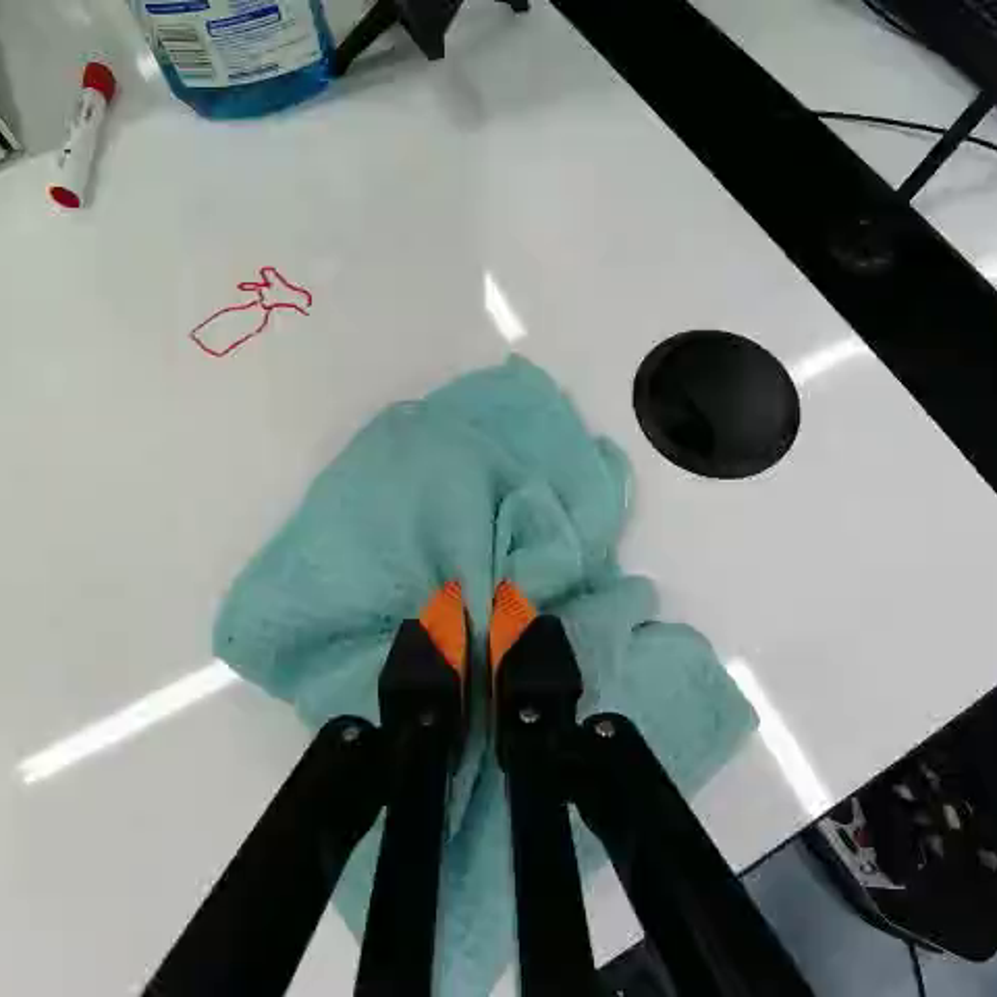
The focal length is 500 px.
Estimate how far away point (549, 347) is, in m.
0.28
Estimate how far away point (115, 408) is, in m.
0.27
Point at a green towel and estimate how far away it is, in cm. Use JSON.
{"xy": [422, 487], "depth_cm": 21.8}
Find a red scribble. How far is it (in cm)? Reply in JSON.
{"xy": [256, 306], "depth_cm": 29.3}
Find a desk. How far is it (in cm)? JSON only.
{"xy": [28, 478], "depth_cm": 26.1}
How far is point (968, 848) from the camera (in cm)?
70.8
